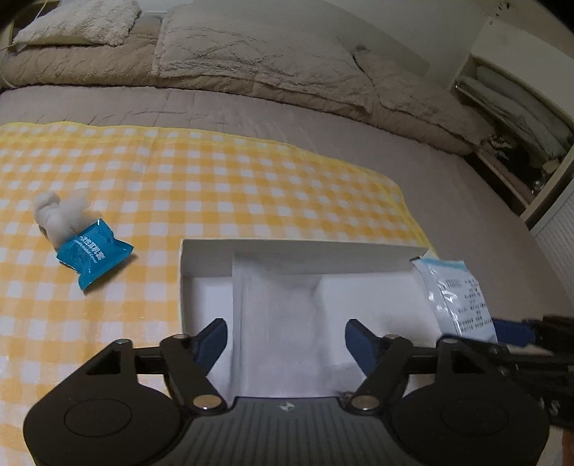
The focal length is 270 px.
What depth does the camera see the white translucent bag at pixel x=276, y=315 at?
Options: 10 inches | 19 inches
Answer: 10 inches
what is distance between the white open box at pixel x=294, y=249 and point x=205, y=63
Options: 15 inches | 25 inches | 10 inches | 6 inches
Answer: 25 inches
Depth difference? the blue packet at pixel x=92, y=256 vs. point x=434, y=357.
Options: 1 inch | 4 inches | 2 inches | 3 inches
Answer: 4 inches
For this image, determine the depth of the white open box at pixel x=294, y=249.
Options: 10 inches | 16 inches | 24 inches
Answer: 10 inches
